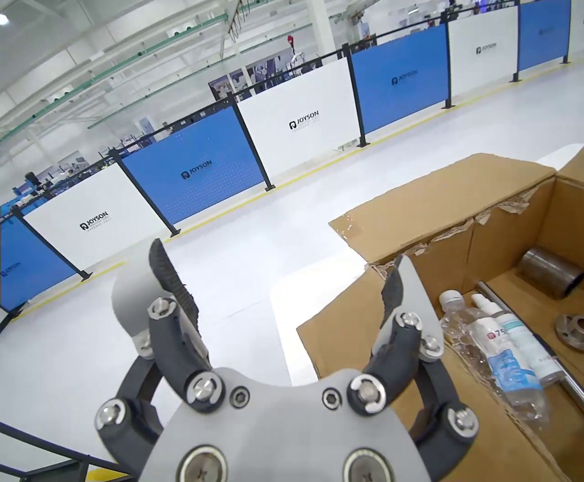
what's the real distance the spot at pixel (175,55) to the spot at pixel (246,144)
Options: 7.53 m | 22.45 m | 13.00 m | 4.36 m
7.53 m
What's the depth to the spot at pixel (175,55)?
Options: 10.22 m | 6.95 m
6.95 m
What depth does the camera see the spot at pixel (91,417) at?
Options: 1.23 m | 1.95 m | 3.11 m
1.23 m
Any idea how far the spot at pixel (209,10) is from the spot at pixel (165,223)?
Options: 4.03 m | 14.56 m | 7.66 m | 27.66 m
7.66 m
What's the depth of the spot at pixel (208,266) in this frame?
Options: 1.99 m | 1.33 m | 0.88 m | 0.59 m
1.99 m
